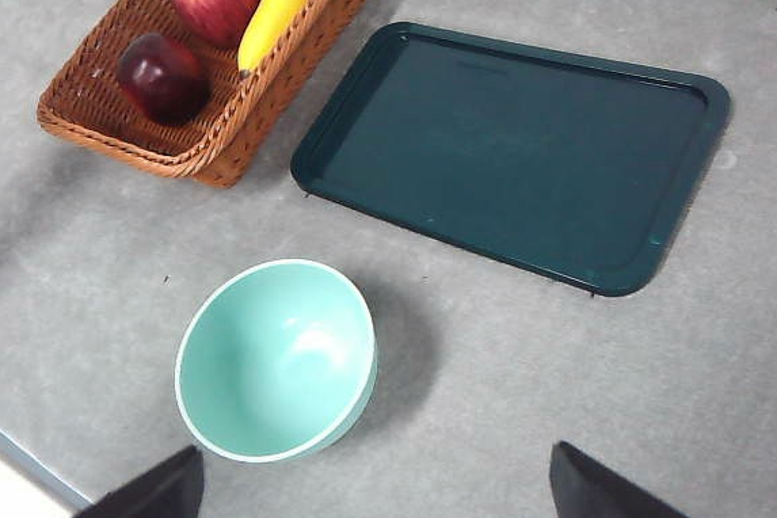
Q: Suppose the dark green tray at (553, 163) and a cup placed at the exact middle of the image trade positions. Which way does the dark green tray at (553, 163) travel, left or right?
A: left
Q: Which side of the dark green tray at (553, 163) would you tap to send it toward the middle of the picture, left or right?
A: right
